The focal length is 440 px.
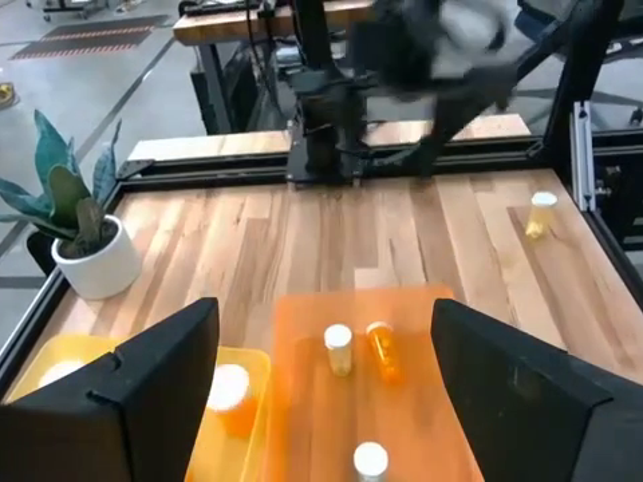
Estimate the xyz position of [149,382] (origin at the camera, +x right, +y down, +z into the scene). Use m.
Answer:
(-0.026, 0.022, 0.064)

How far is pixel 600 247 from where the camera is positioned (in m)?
0.586

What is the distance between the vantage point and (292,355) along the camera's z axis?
49.7 cm

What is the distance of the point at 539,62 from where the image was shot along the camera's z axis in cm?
59.6

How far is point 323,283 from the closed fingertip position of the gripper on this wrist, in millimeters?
473

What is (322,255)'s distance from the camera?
2.037 feet

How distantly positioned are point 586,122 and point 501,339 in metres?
0.671

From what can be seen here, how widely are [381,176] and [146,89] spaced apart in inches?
126.67

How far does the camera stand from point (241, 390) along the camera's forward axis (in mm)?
393

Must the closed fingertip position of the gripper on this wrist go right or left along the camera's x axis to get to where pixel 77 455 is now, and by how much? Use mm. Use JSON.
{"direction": "left", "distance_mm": 31}

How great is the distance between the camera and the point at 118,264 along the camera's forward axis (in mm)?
579

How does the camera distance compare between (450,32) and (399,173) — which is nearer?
(450,32)

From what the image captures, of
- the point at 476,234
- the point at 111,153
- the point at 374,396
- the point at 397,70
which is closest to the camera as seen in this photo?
the point at 397,70

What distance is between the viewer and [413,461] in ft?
1.332

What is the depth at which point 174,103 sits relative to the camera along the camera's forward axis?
3.100 m

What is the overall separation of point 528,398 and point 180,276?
0.591m

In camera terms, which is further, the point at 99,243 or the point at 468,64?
the point at 99,243

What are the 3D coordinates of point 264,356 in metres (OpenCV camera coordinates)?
(-0.057, 0.114, 0.422)

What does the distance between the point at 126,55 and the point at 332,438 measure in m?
4.470

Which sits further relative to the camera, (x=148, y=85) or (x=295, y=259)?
(x=148, y=85)

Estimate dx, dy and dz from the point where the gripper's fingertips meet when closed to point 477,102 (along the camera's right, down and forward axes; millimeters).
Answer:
(124, -134, 255)

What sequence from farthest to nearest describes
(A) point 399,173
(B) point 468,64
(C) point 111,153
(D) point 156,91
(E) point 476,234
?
(D) point 156,91, (A) point 399,173, (E) point 476,234, (C) point 111,153, (B) point 468,64

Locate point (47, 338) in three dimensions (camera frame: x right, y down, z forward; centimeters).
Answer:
(-36.1, 12.8, 54.5)

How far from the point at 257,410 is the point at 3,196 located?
372 mm

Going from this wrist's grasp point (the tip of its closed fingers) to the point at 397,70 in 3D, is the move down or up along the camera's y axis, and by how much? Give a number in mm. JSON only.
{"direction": "up", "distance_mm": 164}

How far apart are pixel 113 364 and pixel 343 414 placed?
0.412m

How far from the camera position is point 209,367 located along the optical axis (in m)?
0.095
